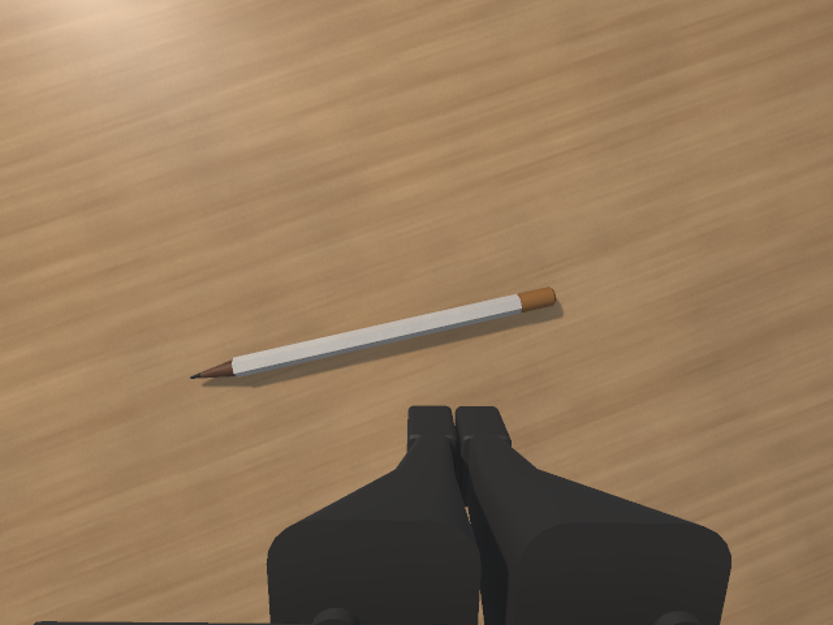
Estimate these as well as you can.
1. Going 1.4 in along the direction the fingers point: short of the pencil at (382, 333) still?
Yes.
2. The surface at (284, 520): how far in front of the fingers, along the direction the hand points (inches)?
2.1 in.
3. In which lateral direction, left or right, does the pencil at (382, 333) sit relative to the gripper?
Left.
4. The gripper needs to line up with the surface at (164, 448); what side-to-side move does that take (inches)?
Left: 4.0 in.
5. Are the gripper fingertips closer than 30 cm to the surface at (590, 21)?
Yes.
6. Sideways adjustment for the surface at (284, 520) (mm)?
Left: 58 mm.
